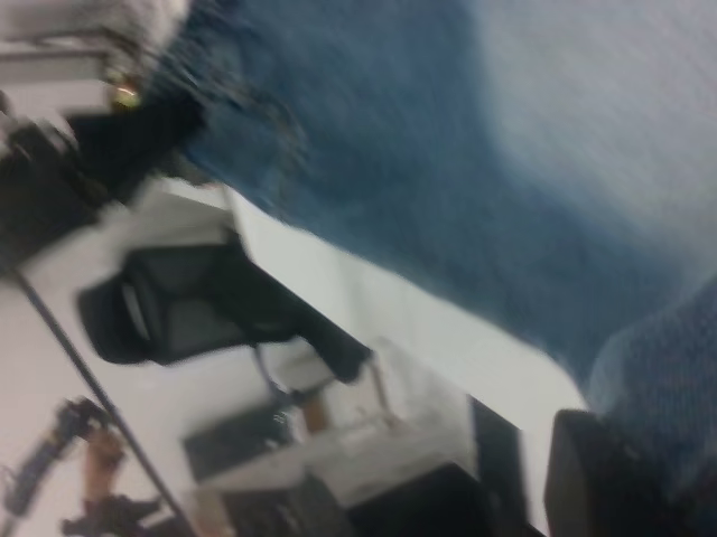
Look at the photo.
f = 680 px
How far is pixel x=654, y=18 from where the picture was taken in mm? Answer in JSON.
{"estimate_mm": 180}
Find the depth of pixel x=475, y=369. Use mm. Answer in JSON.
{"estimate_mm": 355}
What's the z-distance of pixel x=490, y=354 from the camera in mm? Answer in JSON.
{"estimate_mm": 336}
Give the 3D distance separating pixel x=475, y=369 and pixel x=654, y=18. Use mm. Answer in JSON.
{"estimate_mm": 211}
